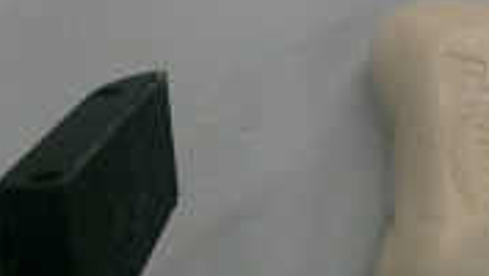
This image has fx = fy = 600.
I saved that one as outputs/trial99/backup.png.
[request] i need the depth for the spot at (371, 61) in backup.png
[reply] About 6.2 inches from the camera.
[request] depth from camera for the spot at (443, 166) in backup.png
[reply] It's 5.3 inches away.
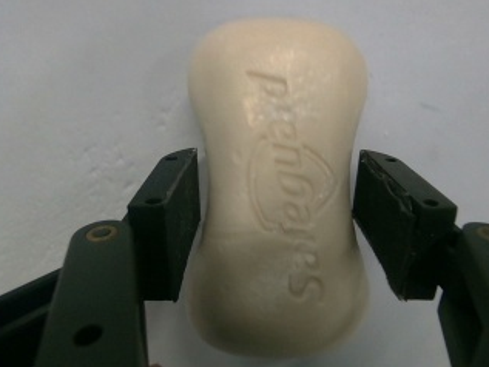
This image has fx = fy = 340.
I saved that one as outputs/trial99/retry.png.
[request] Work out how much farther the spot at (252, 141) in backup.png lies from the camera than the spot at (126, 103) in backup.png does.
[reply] 2.8 inches more distance.
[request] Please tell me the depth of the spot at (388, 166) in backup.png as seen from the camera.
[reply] Depth: 6.5 inches.
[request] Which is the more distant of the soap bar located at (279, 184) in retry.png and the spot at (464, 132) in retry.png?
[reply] I think the spot at (464, 132) in retry.png.
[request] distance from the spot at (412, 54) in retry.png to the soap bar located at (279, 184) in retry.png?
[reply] Straight line: 3.1 inches.
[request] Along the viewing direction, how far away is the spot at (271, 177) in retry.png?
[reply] About 3.3 inches from the camera.
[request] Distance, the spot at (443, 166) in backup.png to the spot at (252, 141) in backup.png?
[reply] Roughly 2.2 inches in a straight line.
